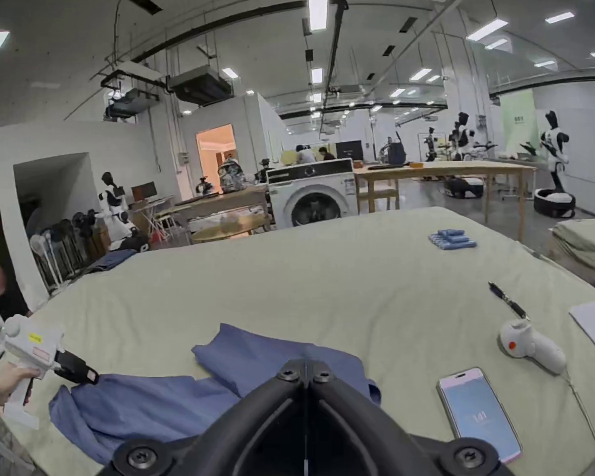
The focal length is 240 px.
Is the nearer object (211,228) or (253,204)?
(253,204)

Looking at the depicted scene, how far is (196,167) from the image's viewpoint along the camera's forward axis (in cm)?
639.8

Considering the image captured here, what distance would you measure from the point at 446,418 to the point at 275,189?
1562 mm

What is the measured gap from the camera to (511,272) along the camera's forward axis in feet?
1.41

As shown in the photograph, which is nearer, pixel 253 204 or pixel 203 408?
pixel 203 408

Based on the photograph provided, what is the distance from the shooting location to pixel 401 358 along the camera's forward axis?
12.34 inches

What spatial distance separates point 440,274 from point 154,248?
440.3cm

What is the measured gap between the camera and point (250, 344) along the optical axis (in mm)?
405

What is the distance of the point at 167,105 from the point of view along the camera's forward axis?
5.30 metres

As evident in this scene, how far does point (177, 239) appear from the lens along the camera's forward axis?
4214 mm

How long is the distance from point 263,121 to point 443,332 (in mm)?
6941

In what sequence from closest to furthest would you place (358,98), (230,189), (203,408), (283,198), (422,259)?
1. (203,408)
2. (422,259)
3. (283,198)
4. (230,189)
5. (358,98)

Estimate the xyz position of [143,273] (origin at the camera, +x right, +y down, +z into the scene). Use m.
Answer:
(-0.673, 0.141, 0.893)

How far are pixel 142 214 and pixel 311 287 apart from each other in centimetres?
512.9

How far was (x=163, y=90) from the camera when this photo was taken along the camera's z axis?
4956 mm

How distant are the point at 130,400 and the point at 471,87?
779.6 cm

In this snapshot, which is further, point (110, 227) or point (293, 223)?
point (110, 227)

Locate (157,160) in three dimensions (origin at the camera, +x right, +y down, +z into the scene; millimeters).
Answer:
(-3852, -2194, 5654)

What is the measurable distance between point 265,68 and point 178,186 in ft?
17.08

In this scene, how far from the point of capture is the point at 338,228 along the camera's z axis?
1.00 m

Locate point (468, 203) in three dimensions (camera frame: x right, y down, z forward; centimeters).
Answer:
(285.0, -64.0, 328.3)

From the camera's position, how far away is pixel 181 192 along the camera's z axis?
5926 mm

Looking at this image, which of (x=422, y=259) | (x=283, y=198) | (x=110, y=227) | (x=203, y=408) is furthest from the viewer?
(x=110, y=227)
